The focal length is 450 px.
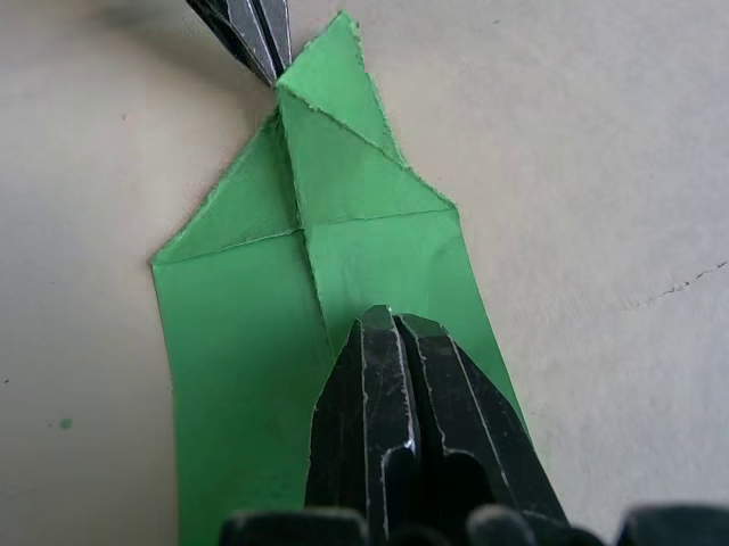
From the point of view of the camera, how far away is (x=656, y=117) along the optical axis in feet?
0.426

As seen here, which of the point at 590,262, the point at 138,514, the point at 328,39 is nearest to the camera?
the point at 138,514

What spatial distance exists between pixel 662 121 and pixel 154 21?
0.163m

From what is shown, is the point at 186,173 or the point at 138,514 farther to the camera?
the point at 186,173

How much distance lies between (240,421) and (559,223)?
93 mm

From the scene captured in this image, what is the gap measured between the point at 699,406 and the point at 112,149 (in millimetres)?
162

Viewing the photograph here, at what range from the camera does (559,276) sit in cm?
11.1

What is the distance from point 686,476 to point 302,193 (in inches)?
4.30

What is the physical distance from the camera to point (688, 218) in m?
0.117

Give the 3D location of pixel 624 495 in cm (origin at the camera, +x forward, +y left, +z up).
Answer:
(9.1, -5.4, -4.7)

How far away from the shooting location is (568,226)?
0.381ft

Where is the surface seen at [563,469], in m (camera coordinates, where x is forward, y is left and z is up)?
(0.093, -0.042, -0.042)

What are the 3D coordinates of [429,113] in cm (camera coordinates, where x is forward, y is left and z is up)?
(13.1, -1.9, 4.7)

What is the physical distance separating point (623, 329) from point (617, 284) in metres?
0.011

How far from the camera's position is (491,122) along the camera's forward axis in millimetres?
129

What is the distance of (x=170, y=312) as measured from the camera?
0.109 meters

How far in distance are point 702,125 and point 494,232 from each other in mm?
74

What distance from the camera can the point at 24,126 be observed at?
127mm

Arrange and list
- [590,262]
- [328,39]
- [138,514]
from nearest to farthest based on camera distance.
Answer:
[138,514]
[590,262]
[328,39]

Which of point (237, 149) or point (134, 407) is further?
point (237, 149)

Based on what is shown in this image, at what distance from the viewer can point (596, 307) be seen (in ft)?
0.352

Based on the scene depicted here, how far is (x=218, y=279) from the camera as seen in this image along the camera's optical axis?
112 mm
